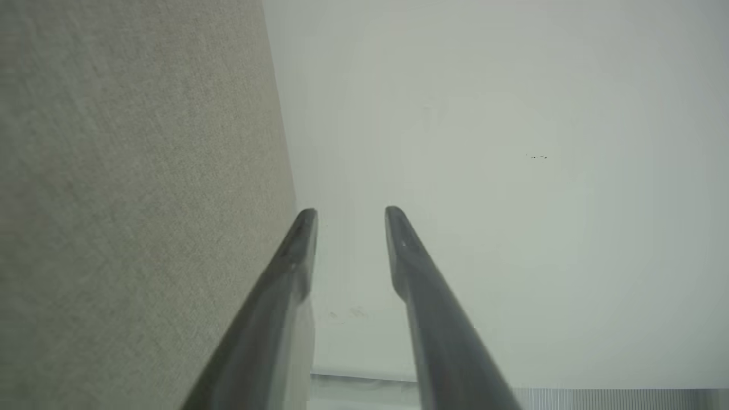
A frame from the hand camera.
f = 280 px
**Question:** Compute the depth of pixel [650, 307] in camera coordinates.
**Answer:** 77.0 cm

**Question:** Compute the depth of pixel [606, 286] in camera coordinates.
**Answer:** 80.6 cm

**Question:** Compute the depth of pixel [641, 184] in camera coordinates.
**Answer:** 63.8 cm

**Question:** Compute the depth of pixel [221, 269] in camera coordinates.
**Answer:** 22.2 cm

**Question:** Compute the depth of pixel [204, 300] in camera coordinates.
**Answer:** 20.1 cm

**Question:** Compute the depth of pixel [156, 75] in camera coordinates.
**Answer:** 15.2 cm

